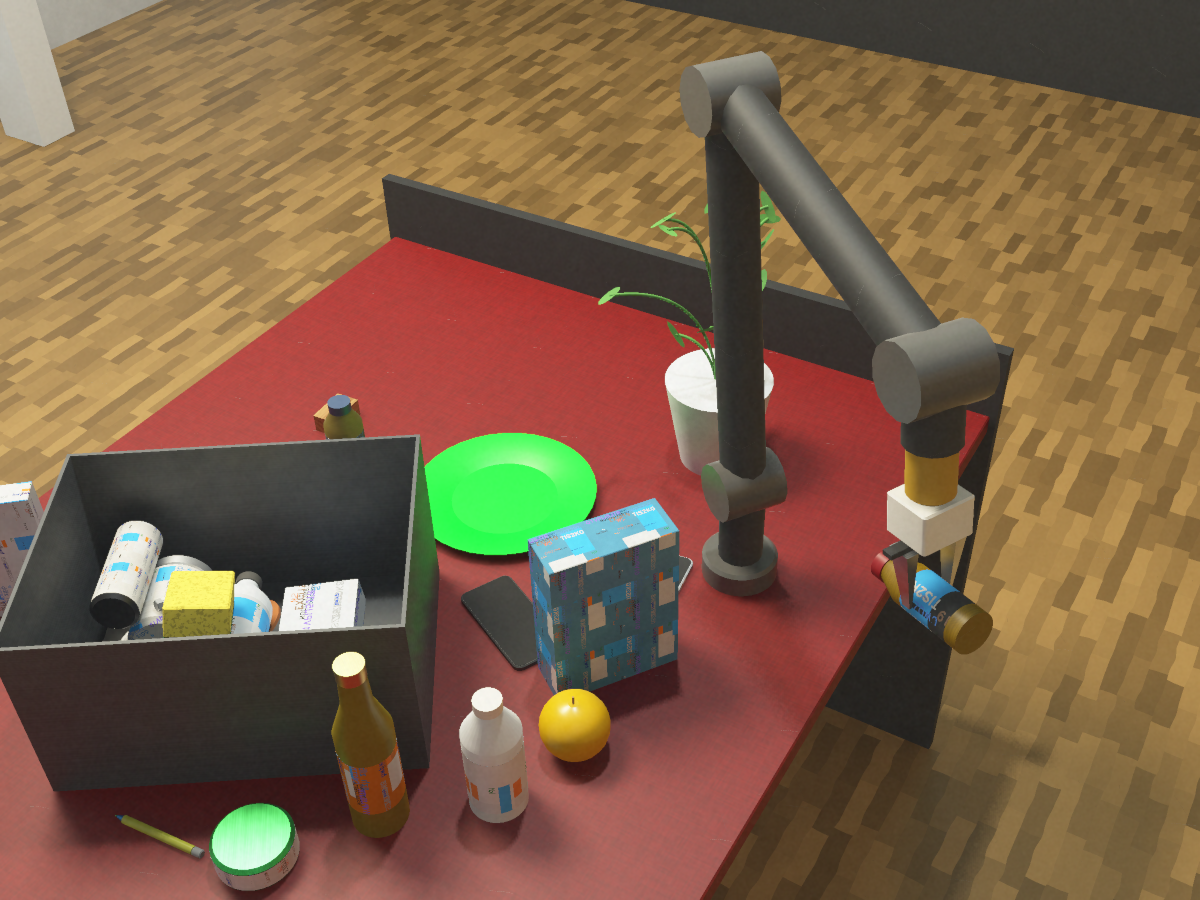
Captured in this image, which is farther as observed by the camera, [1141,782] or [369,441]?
[1141,782]

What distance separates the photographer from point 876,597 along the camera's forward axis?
1610 millimetres

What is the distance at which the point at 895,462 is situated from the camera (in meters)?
1.804

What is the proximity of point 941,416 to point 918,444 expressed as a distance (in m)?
0.034

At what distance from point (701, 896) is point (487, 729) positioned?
266 millimetres

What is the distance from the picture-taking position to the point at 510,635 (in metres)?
1.566

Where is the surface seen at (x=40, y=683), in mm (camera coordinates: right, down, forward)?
(-552, 230, 1314)

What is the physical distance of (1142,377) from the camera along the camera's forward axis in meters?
3.158

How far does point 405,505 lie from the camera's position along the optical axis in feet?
5.201

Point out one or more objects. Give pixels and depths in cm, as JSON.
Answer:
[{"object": "bottle", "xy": [367, 753], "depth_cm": 128.0}, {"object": "box", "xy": [606, 597], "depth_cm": 142.5}]

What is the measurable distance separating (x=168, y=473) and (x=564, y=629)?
499mm

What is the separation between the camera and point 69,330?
343.6 cm

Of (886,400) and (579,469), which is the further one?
(579,469)

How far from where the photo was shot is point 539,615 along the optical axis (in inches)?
57.37

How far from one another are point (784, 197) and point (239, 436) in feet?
3.211

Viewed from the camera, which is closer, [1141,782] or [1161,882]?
[1161,882]

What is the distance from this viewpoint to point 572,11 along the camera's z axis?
5030 mm

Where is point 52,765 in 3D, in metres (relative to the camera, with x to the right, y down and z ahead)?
(-0.572, 0.330, 1.393)
